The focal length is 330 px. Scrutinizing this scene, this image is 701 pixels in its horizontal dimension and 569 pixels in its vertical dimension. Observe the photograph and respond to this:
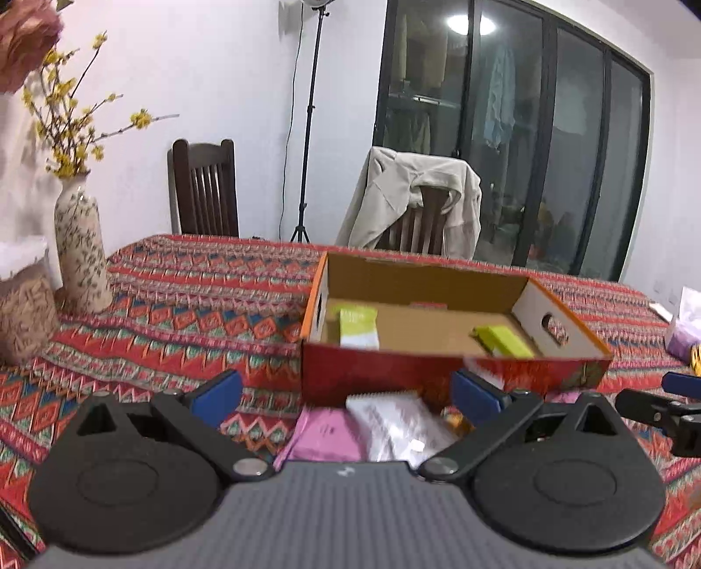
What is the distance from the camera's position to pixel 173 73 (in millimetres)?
604

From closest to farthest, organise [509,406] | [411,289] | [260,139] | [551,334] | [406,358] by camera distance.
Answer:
[509,406], [406,358], [551,334], [411,289], [260,139]

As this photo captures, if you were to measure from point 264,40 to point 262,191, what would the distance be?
774mm

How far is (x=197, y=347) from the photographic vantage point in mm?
334

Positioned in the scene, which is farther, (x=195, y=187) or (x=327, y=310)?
(x=195, y=187)

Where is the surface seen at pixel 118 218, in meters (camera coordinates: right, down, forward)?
(-0.470, -0.150, 0.544)

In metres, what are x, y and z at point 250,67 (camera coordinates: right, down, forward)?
(-0.402, -0.935, 1.090)

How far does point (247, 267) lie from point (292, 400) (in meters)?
0.327

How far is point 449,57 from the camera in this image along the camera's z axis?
167.5 cm

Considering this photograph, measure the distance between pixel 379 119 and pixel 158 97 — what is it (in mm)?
1481

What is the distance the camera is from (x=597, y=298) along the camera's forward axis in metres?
0.605

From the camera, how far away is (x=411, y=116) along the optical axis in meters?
1.897

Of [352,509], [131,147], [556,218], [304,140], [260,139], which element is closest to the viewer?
[352,509]

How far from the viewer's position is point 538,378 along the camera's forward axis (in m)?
0.263

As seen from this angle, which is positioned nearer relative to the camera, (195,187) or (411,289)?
(411,289)

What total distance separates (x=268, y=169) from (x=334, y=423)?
1527mm

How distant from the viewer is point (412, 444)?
0.207 metres

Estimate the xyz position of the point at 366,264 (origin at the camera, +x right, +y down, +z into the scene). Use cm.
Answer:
(2.7, -3.8, 45.8)

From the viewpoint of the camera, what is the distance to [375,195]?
49.79 inches

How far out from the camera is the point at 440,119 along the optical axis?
188.7 centimetres

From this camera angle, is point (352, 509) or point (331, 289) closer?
point (352, 509)

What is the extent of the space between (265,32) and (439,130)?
1.271 metres

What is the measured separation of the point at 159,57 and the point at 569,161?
2.491 m
